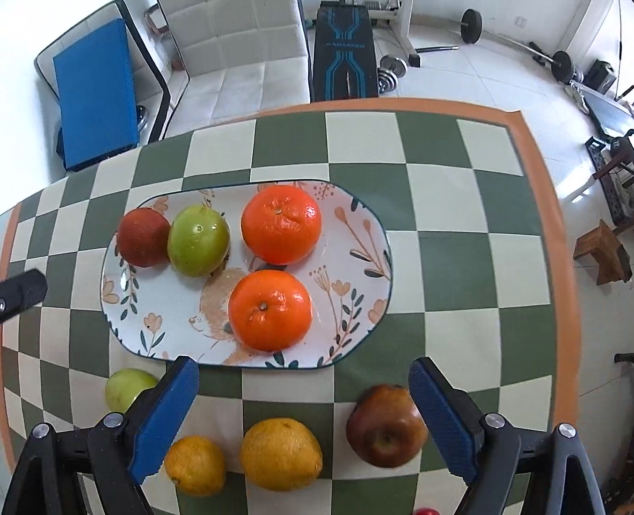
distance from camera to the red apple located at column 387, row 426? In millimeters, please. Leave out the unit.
166
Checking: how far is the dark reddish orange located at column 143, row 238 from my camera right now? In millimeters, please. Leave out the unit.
216
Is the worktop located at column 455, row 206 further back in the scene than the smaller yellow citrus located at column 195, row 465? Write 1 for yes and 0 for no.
1
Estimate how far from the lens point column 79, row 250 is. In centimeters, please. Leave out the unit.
27.9
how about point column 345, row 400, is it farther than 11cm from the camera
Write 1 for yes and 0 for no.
1
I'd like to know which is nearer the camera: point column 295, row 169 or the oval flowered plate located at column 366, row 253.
oval flowered plate located at column 366, row 253
